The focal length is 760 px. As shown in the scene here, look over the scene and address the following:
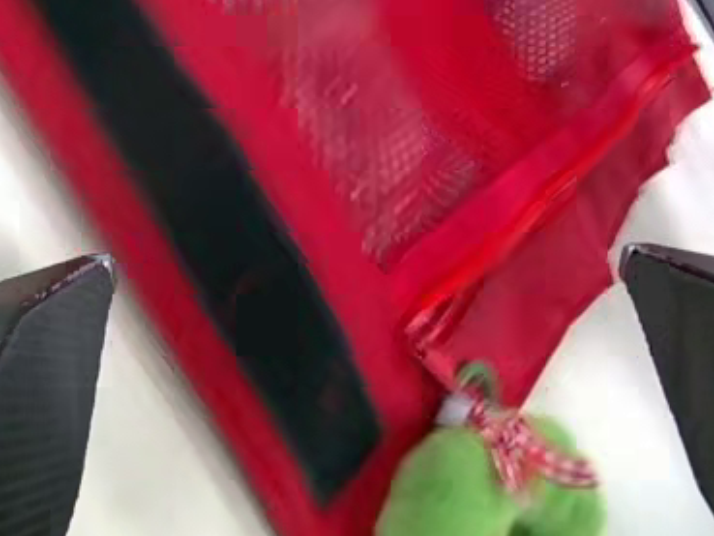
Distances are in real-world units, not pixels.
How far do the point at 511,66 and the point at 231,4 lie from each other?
0.125m

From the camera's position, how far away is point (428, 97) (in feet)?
0.691

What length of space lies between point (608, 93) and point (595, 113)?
21mm

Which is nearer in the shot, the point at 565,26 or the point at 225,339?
the point at 225,339

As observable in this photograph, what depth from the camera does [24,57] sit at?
0.124 meters

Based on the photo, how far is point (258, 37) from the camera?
0.167 meters

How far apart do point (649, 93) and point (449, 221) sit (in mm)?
168

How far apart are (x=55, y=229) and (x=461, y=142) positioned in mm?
122

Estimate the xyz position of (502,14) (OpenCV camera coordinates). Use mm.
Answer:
(52, -91, 269)

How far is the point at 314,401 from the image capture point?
0.145m

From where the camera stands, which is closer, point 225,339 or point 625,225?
point 225,339

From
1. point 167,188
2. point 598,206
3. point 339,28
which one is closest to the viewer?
point 167,188

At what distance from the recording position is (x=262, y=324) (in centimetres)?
14.2

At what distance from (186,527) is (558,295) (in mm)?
147

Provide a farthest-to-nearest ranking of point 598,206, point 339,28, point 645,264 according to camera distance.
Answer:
point 598,206, point 339,28, point 645,264

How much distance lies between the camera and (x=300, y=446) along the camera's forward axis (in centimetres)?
14.0

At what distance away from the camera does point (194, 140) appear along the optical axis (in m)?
0.144

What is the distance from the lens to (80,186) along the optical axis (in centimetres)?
12.7

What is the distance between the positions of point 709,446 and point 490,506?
62 millimetres

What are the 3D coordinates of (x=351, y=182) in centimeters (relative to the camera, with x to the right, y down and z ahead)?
(-0.1, -1.9, 17.3)

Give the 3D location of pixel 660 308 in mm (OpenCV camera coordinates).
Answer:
(38, 5, 99)

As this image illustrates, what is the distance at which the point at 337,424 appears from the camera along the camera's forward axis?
0.147m

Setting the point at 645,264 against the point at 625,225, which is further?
the point at 625,225
